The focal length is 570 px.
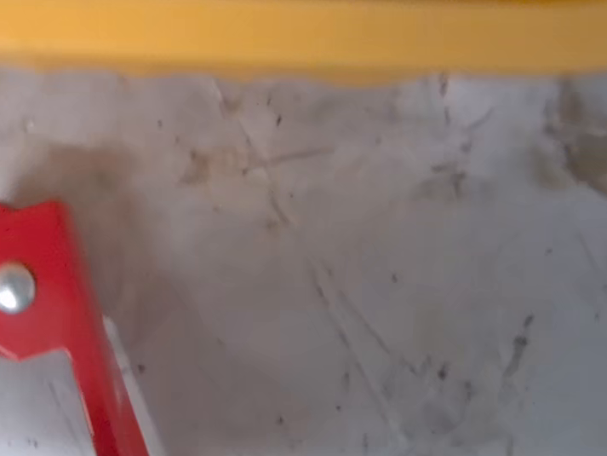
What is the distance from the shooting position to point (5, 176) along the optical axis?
0.425 feet

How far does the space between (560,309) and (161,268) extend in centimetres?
10.2

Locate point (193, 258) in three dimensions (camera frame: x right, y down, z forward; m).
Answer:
(-0.028, 0.007, 0.145)

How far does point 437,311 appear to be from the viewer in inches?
6.51

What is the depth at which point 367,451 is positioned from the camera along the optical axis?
159 millimetres

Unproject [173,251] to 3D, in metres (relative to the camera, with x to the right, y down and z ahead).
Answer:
(-0.033, 0.006, 0.143)

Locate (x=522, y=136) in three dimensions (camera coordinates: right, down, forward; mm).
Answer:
(51, -21, 173)

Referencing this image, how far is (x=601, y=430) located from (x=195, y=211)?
11.6 centimetres

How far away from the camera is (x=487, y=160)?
170mm

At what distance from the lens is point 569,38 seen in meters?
0.089

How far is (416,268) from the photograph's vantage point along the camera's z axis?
164mm

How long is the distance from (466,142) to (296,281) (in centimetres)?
5.4

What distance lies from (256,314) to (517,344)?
0.067 meters

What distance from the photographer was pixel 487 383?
0.169m

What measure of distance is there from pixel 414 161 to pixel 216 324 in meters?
0.063

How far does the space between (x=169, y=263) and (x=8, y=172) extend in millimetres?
47

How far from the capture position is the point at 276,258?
152mm

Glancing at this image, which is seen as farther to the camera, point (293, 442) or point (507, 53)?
point (293, 442)

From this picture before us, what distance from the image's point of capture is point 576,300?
0.177m
